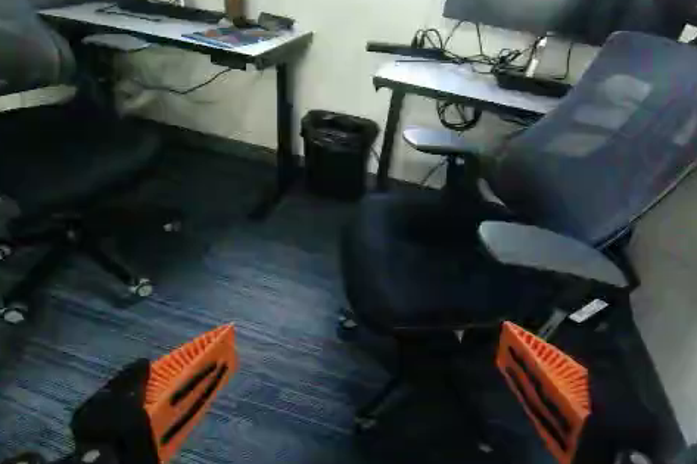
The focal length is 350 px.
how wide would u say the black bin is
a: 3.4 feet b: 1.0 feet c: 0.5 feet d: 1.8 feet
b: 1.0 feet
